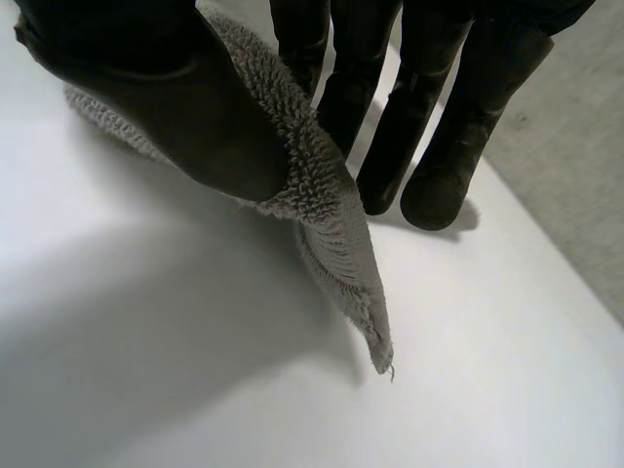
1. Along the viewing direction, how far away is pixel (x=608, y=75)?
Approximately 49.9cm
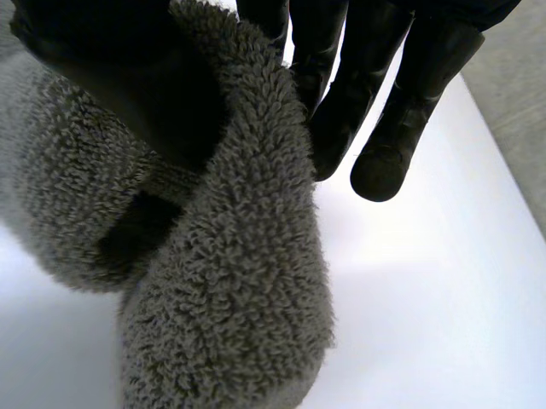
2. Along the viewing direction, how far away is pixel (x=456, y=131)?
Approximately 53.5cm
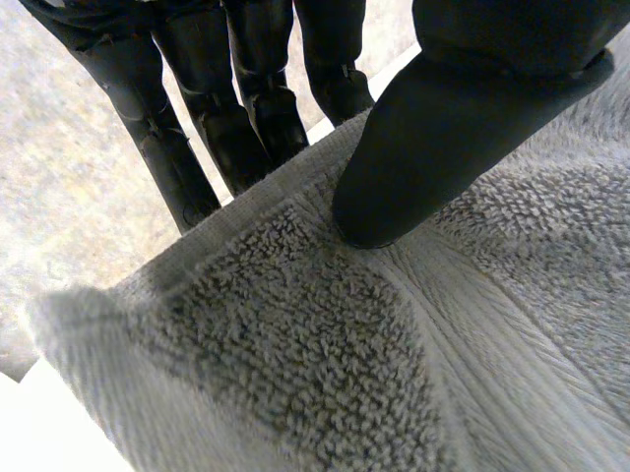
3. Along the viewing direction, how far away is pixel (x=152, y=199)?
Approximately 61.1cm
